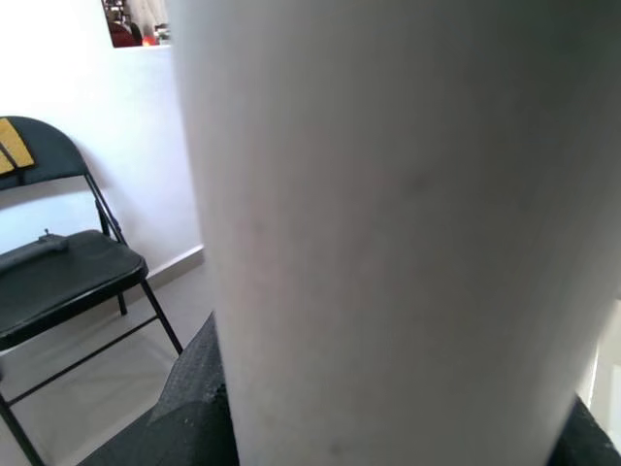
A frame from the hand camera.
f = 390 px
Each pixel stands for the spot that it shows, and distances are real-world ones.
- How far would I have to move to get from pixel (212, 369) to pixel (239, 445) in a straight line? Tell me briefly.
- Roughly 1.6 centimeters.
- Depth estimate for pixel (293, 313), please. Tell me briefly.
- Somewhere near 6.0 centimeters.
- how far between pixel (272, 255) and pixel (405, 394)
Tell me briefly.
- roughly 3.0 centimeters
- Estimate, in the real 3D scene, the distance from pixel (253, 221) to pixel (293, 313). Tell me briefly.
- roughly 1.5 centimeters
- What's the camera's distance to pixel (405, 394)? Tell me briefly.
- 6.0 centimeters.
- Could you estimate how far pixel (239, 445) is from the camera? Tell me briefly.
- The camera is 7.2 centimeters from pixel (239, 445).
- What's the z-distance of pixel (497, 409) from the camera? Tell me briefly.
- Roughly 6.0 centimeters from the viewpoint.
